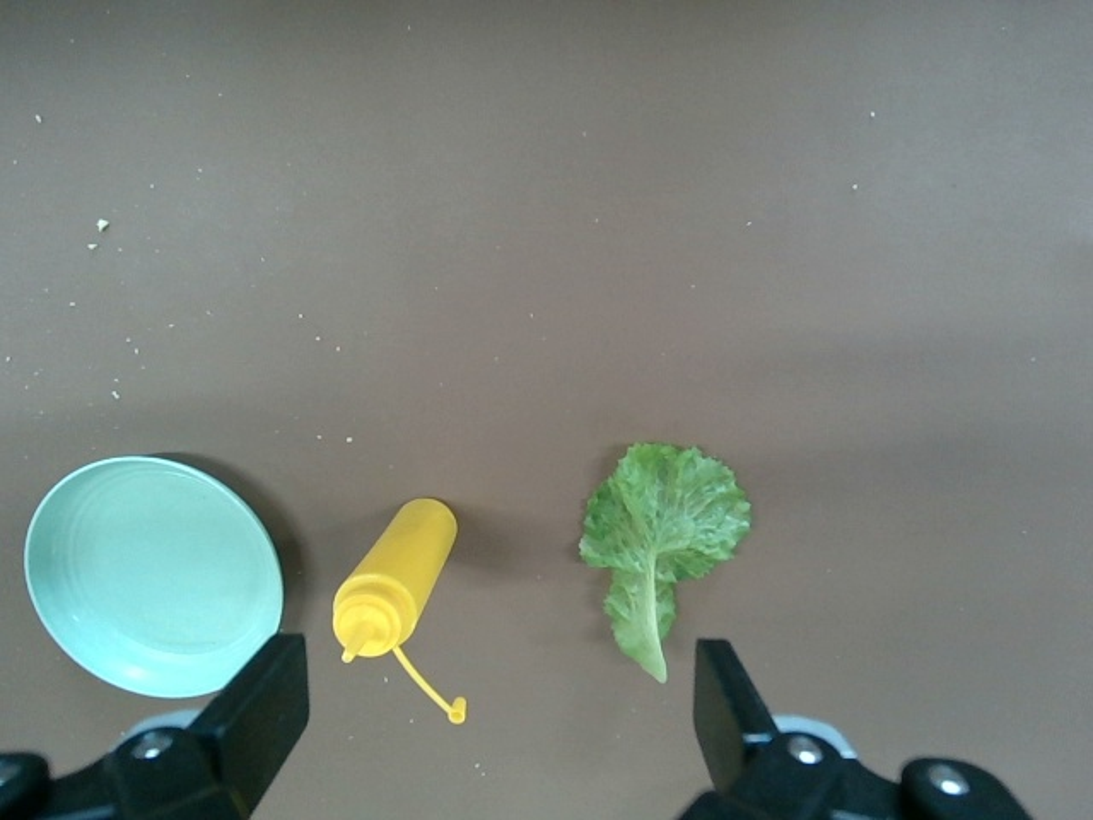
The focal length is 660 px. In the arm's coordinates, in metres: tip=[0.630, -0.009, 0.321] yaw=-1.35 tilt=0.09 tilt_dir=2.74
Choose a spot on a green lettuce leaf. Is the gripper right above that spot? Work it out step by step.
Green lettuce leaf: at (670, 516)
Spot straight below the gripper: (554, 412)
Error right in the image ≈ 0.083 m
Error up in the image ≈ -0.073 m
Image right, in the arm's axes = (cos(yaw), sin(yaw)) = (cos(-1.35), sin(-1.35)) = (0.219, -0.976)
Image up, in the arm's axes = (-sin(yaw), cos(yaw)) = (0.976, 0.219)
Move = error right × image right + error up × image up = 0.083 × (0.219, -0.976) + (-0.073) × (0.976, 0.219) = (-0.053, -0.097) m
Goal = tip + move = (0.630, -0.009) + (-0.053, -0.097) = (0.577, -0.106) m
Distance to move = √((-0.053)² + (-0.097)²) = 0.111 m
Lined up (within 0.02 m)? 0.111 ≥ 0.02, so no
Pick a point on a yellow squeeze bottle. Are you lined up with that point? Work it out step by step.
Yellow squeeze bottle: at (381, 598)
Spot straight below the gripper: (554, 412)
Error right in the image ≈ -0.087 m
Error up in the image ≈ -0.074 m
Image right, in the arm's axes = (cos(yaw), sin(yaw)) = (cos(-1.35), sin(-1.35)) = (0.219, -0.976)
Image up, in the arm's axes = (-sin(yaw), cos(yaw)) = (0.976, 0.219)
Move = error right × image right + error up × image up = -0.087 × (0.219, -0.976) + (-0.074) × (0.976, 0.219) = (-0.091, 0.069) m
Goal = tip + move = (0.630, -0.009) + (-0.091, 0.069) = (0.539, 0.060) m
Distance to move = √((-0.091)² + 0.069²) = 0.114 m
Lined up (within 0.02 m)? 0.114 ≥ 0.02, so no
